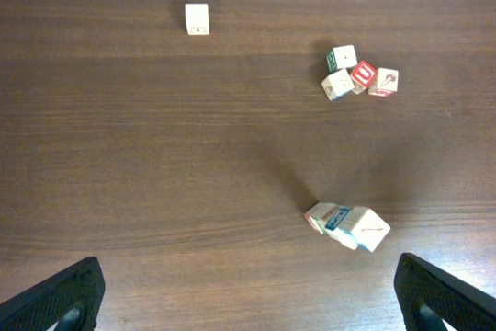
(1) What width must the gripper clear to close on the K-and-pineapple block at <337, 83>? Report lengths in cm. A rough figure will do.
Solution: roughly 4 centimetres
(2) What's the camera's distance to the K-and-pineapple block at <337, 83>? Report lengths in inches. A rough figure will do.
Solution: roughly 16 inches
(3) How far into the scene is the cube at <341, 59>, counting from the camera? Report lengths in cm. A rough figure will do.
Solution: roughly 42 centimetres
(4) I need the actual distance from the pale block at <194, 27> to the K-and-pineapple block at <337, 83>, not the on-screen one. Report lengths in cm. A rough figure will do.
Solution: roughly 21 centimetres
